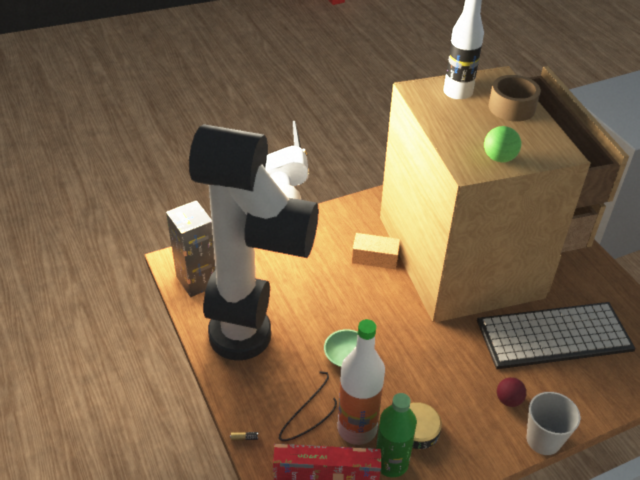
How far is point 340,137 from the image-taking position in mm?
3662

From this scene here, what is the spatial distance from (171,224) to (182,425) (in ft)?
3.666

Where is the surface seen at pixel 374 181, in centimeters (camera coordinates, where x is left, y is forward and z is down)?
(-23.7, 344.2, -25.4)

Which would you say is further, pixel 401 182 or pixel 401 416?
pixel 401 182

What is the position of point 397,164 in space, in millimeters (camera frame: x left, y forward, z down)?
(-170, 1733, -165)

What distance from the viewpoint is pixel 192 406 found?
2.603m

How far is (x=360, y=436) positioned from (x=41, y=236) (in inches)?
82.74

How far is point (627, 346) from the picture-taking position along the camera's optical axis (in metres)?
1.643

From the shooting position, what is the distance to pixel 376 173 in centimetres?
348.1

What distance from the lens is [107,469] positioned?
2.434 m

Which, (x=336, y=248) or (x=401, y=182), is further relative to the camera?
(x=336, y=248)

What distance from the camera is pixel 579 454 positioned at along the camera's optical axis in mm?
2506

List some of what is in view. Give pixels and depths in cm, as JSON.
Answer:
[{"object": "box", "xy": [325, 463], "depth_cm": 135.0}, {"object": "ball", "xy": [502, 144], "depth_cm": 143.5}]

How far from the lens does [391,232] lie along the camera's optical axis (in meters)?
1.863

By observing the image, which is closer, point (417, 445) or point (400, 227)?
point (417, 445)

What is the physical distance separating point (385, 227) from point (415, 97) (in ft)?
1.251

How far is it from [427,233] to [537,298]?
0.316 meters

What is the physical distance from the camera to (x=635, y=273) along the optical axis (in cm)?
307.9
